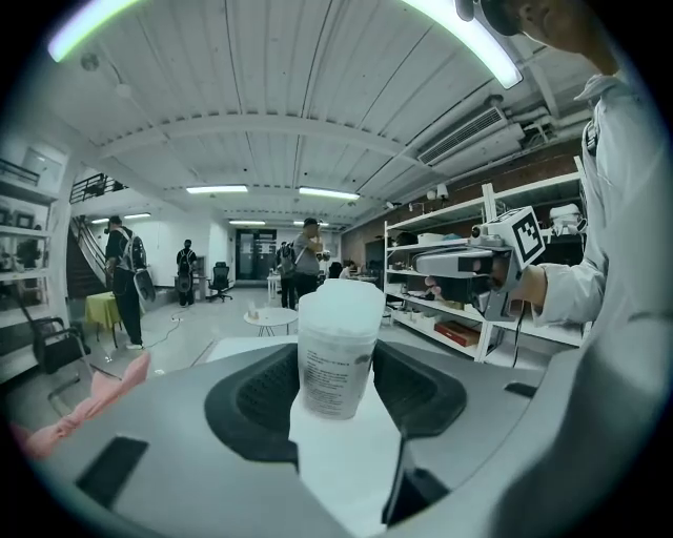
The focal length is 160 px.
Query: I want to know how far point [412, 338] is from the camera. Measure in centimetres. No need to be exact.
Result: 233 cm
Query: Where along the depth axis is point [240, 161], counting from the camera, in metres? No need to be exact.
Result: 2.35 m
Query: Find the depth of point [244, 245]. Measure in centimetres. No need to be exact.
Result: 571 cm
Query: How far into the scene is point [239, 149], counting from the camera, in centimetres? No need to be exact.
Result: 204 cm
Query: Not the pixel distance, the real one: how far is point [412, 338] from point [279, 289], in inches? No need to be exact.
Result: 171 in
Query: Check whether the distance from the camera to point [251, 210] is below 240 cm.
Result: nope
